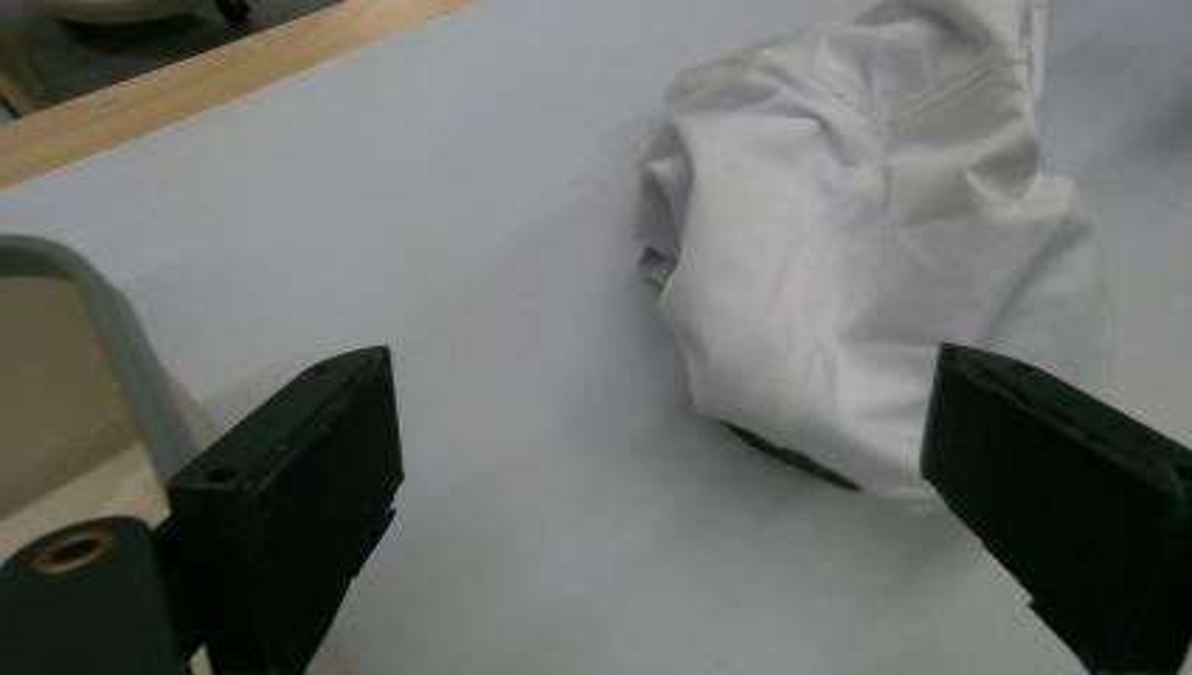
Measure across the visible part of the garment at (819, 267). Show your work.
Actual size ≈ 10.9 cm
Endpoints: (662, 300), (1084, 214)
Size in the image = √((1084 - 662)² + (300 - 214)²) = 431 px
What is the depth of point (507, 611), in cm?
18.9
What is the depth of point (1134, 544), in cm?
6.2
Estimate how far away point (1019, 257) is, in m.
0.150
